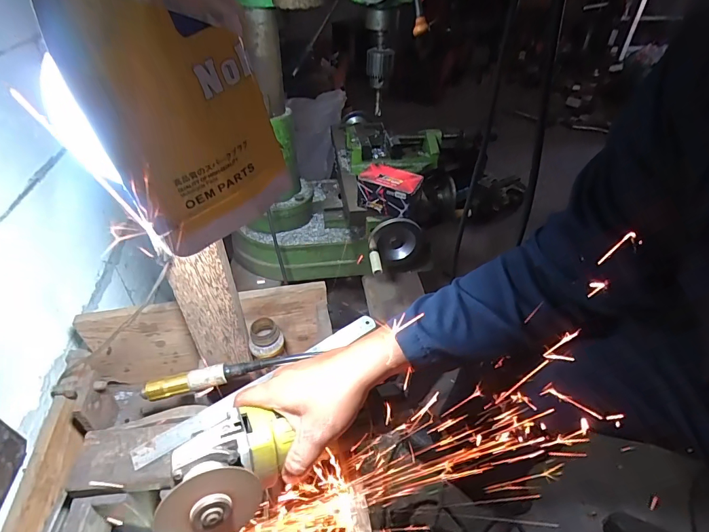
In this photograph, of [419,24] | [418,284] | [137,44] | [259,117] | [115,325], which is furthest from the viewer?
[418,284]

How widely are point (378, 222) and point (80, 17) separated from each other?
606 mm

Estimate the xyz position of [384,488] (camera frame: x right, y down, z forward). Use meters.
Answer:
(0.031, 0.228, 0.407)

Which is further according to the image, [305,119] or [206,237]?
[305,119]

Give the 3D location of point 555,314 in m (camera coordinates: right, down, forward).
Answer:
(0.195, 0.047, 0.385)

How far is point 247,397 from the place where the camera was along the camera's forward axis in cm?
39.0

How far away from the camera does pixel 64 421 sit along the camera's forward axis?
0.517m

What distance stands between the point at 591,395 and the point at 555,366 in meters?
0.048

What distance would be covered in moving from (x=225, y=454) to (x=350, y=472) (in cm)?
13.4

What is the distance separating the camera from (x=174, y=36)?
143 mm

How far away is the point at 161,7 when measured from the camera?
137 mm

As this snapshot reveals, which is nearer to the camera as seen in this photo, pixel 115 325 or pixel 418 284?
pixel 115 325

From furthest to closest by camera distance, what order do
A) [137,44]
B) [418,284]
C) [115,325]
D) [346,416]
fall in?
[418,284]
[115,325]
[346,416]
[137,44]

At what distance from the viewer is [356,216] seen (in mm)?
743

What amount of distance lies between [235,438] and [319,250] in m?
0.514

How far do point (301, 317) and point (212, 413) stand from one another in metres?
0.196

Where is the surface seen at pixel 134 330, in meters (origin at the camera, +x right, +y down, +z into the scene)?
(-0.313, 0.092, 0.565)

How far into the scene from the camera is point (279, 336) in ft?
1.918

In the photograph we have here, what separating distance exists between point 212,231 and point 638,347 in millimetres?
423

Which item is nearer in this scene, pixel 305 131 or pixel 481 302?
pixel 481 302

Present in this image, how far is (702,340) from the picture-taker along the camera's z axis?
0.380 meters

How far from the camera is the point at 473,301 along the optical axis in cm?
39.3

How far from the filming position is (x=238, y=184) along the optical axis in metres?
0.186
